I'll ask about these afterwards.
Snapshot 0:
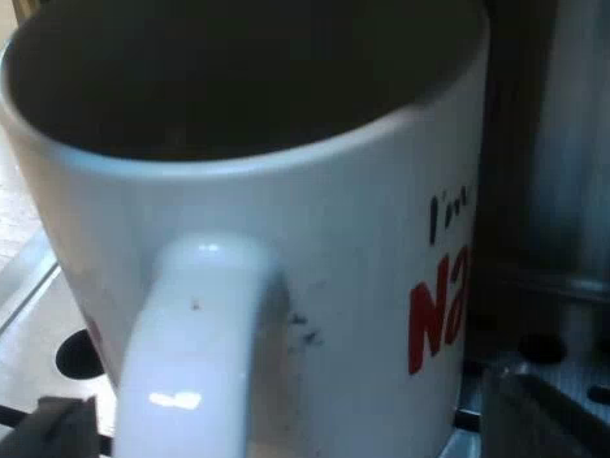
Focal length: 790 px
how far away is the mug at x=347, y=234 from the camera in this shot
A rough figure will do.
12 cm

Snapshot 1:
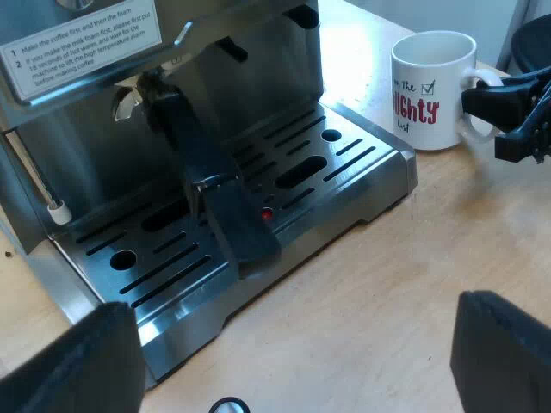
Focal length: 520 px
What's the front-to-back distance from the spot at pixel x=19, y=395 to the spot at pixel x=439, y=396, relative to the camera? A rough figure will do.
30 cm

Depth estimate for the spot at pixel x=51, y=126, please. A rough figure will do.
35 cm

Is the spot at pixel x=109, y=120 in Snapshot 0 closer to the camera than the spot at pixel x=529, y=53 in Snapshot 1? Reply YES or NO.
YES

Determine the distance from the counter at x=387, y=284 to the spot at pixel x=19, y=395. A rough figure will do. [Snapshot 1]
39 cm

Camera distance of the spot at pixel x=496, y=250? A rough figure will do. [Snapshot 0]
21 cm

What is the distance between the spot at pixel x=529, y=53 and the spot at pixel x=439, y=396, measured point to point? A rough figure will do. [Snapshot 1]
90 cm

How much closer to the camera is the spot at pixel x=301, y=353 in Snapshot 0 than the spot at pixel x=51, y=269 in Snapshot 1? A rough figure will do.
26 cm

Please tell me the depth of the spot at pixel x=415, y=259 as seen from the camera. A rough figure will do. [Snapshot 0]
13 cm

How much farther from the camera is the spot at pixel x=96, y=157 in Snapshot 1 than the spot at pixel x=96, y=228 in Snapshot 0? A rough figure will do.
27 cm

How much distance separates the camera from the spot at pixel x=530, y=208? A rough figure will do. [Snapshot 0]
20 cm

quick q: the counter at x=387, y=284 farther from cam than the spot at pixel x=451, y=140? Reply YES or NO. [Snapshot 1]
NO

